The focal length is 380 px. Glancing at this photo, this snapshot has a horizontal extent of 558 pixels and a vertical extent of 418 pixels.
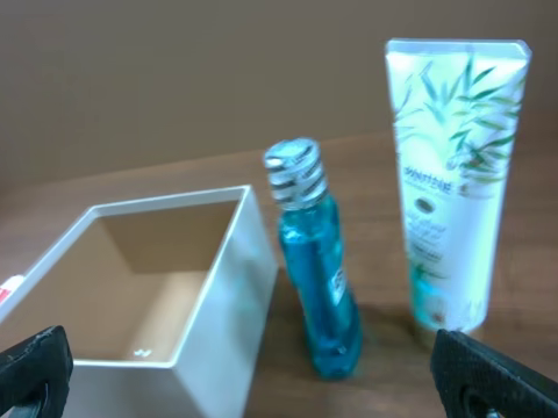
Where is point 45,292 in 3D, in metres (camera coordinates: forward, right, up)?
(0.329, -0.210, -0.075)

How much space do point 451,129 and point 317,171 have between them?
0.069 metres

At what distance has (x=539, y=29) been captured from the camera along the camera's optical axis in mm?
488

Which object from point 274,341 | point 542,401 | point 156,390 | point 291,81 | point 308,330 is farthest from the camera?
point 291,81

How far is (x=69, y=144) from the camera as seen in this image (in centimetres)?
74.8

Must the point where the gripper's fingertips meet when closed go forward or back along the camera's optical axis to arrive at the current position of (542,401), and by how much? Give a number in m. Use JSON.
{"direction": "back", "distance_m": 0.032}

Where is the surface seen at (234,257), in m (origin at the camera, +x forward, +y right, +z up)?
(0.289, -0.035, -0.037)

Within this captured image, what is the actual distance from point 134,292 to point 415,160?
34.4cm

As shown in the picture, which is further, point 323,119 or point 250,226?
point 323,119

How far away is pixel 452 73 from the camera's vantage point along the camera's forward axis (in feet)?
0.573

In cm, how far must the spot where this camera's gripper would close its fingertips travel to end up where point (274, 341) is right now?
24.2

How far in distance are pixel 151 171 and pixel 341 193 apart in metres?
0.402

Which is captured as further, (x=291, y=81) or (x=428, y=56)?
(x=291, y=81)

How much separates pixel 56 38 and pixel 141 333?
0.541 metres

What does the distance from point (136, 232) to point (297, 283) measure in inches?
9.16

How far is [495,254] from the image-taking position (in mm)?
344

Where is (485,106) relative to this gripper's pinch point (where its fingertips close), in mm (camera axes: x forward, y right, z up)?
(76, 96, 80)

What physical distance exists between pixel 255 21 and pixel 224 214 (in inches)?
13.04

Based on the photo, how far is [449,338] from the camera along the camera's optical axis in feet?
0.298

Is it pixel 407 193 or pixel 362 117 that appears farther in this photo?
pixel 362 117

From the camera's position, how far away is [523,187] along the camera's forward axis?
412mm

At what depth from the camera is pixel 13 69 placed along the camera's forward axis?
0.670m

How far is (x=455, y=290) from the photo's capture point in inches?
9.41

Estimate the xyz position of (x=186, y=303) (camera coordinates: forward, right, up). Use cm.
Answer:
(38.6, -9.6, -9.8)

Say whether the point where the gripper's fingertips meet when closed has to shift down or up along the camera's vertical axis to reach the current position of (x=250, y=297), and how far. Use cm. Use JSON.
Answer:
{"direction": "down", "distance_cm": 3.9}

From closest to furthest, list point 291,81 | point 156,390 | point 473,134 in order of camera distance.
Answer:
point 473,134 → point 156,390 → point 291,81

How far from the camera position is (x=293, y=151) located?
0.211m
